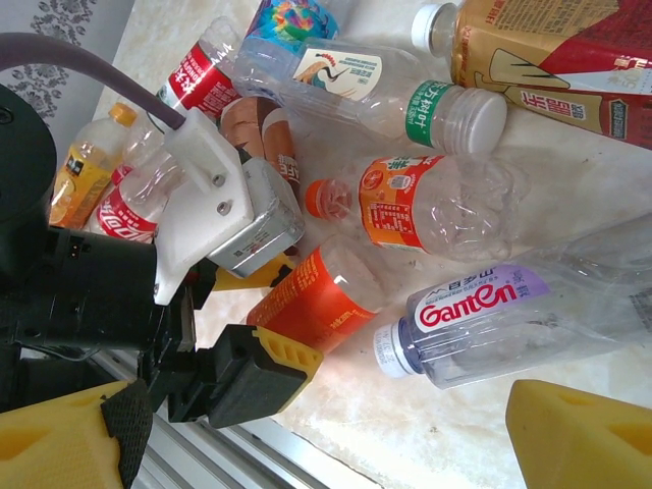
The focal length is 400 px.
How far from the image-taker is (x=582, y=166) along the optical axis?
22.8 cm

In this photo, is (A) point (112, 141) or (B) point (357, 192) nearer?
(B) point (357, 192)

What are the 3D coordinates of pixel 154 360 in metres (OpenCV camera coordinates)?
(-0.081, 0.052, 0.187)

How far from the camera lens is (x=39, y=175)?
0.386 ft

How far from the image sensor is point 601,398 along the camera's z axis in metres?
0.08

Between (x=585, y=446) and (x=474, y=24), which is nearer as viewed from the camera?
(x=585, y=446)

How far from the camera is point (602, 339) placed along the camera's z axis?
0.579 ft

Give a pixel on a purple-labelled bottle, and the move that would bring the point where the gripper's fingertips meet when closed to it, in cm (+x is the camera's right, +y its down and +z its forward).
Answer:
(479, 307), offset (7.2, -0.8, 9.6)

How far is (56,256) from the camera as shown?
0.566 feet

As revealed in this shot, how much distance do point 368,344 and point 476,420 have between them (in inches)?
3.24

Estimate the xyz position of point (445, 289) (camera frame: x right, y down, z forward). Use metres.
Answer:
(0.061, 0.021, 0.206)

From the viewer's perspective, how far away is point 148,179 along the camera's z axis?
0.41 metres

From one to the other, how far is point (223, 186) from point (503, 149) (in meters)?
0.18

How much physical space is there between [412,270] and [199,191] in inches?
6.03

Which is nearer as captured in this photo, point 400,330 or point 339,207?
point 400,330

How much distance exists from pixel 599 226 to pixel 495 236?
6.9 cm

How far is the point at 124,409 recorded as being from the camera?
83mm

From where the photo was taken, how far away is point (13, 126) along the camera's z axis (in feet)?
0.39
